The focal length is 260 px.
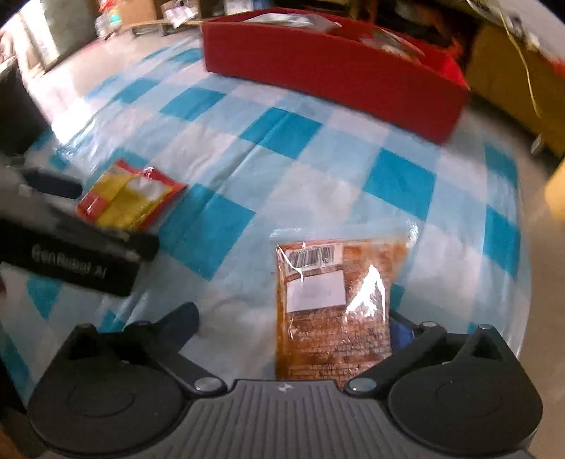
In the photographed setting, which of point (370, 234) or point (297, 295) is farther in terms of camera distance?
point (370, 234)

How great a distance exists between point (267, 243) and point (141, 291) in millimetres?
88

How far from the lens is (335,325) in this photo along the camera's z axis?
0.11m

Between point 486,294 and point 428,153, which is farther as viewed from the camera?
point 428,153

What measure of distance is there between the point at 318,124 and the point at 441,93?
0.388 ft

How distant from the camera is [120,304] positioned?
14.4 centimetres

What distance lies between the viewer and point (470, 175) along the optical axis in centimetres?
19.7

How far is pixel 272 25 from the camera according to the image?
189 mm

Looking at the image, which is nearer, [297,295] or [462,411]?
[462,411]

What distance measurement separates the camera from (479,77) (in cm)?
49.9

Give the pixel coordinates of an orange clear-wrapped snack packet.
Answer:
(335, 307)

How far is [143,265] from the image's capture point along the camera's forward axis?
15.7 centimetres

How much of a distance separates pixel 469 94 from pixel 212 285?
0.833 feet

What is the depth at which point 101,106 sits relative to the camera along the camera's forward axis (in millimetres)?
245

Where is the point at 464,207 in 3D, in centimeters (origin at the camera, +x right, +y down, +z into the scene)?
(15.0, -3.2, 18.1)

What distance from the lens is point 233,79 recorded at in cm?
25.5

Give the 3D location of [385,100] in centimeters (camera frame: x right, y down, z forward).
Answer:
(9.4, -13.6, 20.6)

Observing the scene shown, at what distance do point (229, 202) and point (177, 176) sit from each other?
52 mm
